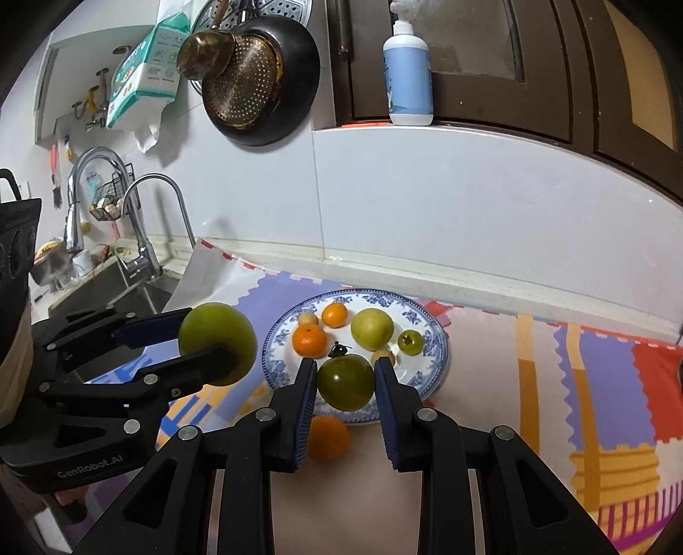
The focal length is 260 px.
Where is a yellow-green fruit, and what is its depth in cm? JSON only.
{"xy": [372, 327], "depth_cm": 28.7}
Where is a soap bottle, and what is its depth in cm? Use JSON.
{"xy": [408, 73], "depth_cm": 22.8}
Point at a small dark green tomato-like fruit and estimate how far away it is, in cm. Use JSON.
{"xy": [346, 382], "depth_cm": 11.0}
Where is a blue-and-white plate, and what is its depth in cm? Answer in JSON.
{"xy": [436, 337], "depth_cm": 30.0}
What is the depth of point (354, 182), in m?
0.336
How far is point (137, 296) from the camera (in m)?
0.523
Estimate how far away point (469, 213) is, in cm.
29.4
